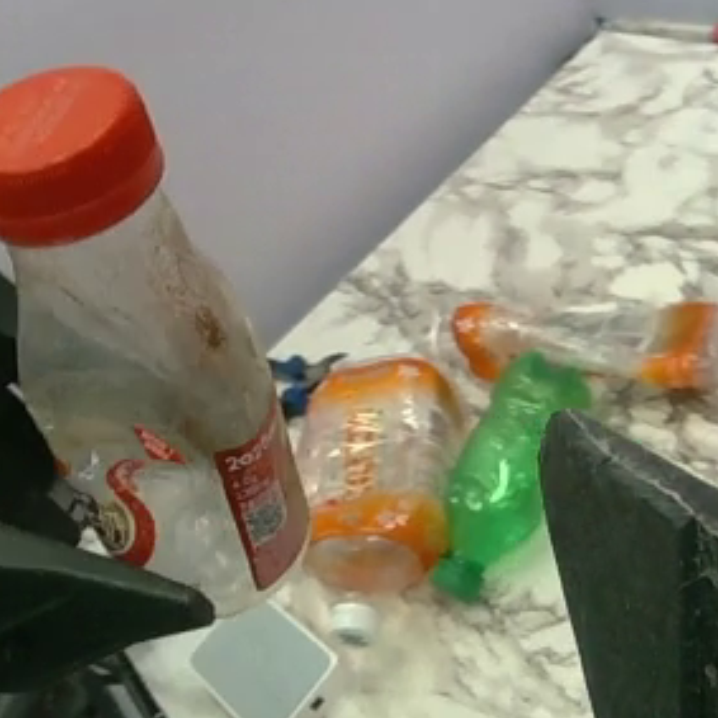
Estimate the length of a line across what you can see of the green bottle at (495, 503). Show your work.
Physical span ≈ 15.5 cm
Opposite edges: (457, 598), (551, 365)
Span in the image = √((551 − 457)² + (598 − 365)²) = 251 px
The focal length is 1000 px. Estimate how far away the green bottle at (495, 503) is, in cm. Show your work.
Distance from the camera = focal length × physical span / span in the image = 1000 × 15.5 / 251 = 61.8 cm
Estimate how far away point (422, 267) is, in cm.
86.4
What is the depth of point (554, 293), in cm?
75.8
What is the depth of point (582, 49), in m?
1.02
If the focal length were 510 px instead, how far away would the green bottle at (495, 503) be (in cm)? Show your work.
Distance from the camera = focal length × physical span / span in the image = 510 × 15.5 / 251 = 31.5 cm
